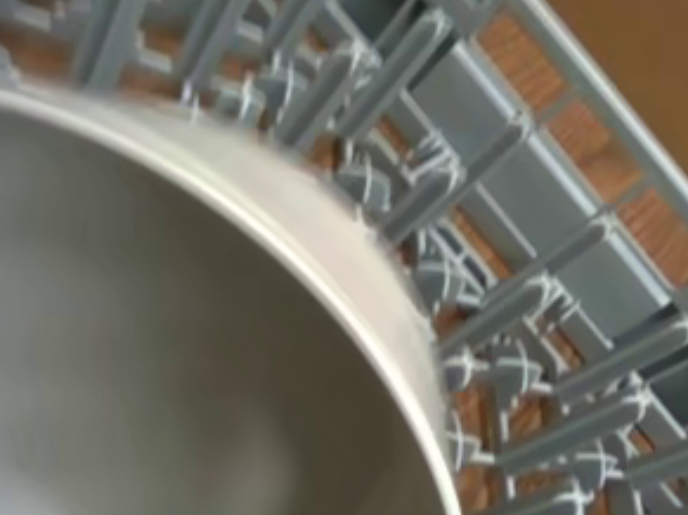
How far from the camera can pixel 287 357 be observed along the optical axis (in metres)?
0.134

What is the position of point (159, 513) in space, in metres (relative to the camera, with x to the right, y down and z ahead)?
(-0.034, 0.049, 0.150)

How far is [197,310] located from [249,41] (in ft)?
0.748

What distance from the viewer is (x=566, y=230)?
0.353 metres

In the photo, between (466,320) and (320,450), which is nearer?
(320,450)

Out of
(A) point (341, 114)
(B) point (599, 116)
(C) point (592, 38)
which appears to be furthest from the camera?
(C) point (592, 38)

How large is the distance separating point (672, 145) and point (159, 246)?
43.2 centimetres

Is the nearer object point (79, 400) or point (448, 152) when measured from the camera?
point (79, 400)

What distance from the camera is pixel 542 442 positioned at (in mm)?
305

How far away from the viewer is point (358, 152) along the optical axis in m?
0.355

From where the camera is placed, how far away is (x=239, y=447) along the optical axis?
0.145 m

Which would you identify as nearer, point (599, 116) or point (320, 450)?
point (320, 450)

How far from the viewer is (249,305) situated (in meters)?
0.132

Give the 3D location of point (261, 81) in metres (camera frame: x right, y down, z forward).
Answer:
(-0.034, -0.075, 0.340)

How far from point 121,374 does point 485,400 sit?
0.206 m

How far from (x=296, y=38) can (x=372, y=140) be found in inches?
2.20

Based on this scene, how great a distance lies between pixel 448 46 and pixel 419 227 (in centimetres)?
8.5

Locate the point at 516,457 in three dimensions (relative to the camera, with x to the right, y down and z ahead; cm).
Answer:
(7.1, 8.2, 30.5)

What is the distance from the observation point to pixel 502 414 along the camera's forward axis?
0.318 meters

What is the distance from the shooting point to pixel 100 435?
15.0 cm

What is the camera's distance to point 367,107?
358mm

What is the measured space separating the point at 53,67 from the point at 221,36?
0.063m

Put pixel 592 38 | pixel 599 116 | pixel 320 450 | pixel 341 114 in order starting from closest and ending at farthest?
1. pixel 320 450
2. pixel 599 116
3. pixel 341 114
4. pixel 592 38
